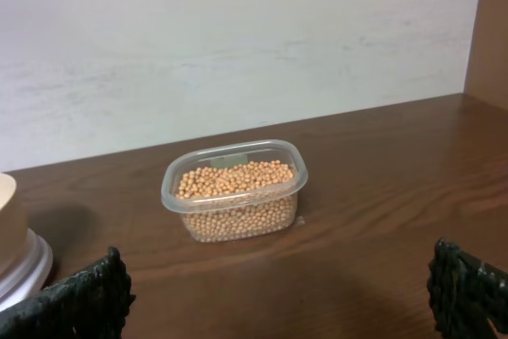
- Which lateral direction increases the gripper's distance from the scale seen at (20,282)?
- right
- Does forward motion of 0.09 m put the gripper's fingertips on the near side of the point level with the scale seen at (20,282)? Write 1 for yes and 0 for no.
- 1
